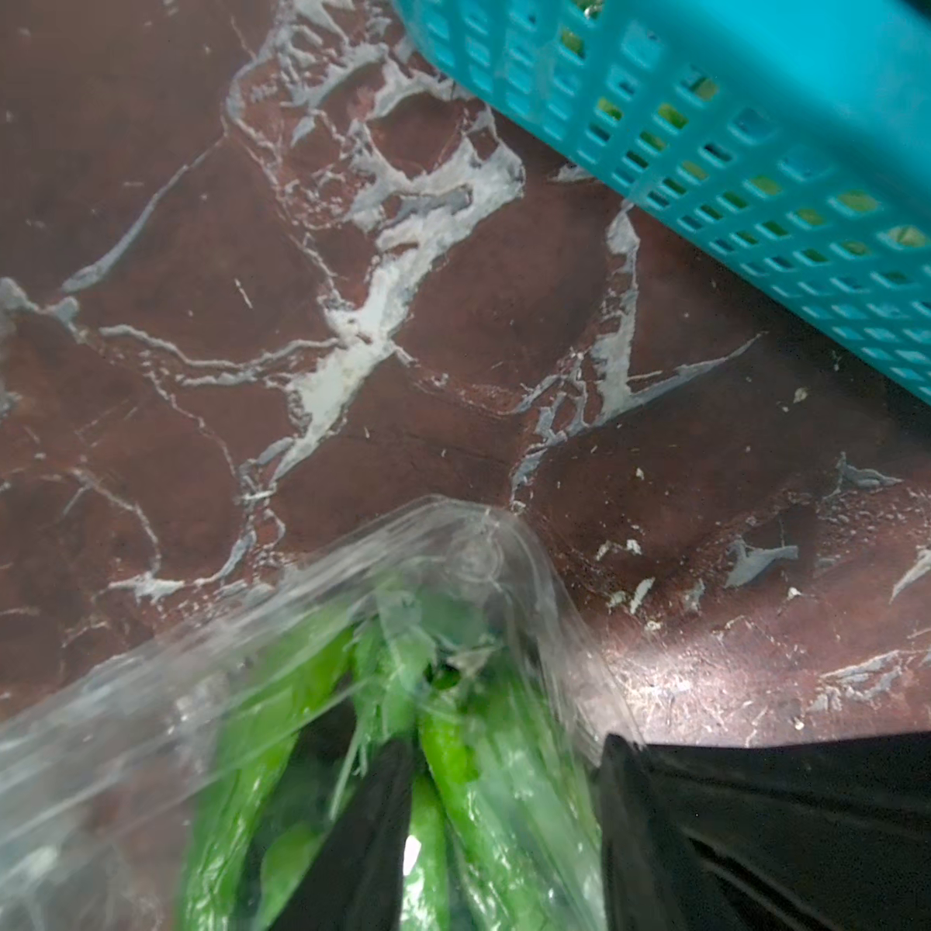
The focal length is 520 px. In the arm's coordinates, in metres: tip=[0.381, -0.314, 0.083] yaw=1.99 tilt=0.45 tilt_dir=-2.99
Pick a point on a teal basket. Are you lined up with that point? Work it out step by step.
Teal basket: pixel (805, 130)
Going straight down, the gripper lands at: (474, 631)
Gap right in the picture ≈ 0.047 m
Gap up in the picture ≈ 0.100 m
Picture right, in the arm's axes = (cos(yaw), sin(yaw)) = (cos(1.99), sin(1.99)) = (-0.407, 0.913)
Picture up, in the arm's axes = (-sin(yaw), cos(yaw)) = (-0.913, -0.407)
Move = gap right * picture right + gap up * picture up = 0.047 * (-0.407, 0.913) + 0.100 * (-0.913, -0.407) = (-0.110, 0.002) m
Target = tip + move = (0.381, -0.314) + (-0.110, 0.002) = (0.271, -0.312) m
Length of the move = sqrt((-0.110)^2 + 0.002^2) = 0.110 m
Lined up (within 0.02 m)? 0.110 >= 0.02, so no
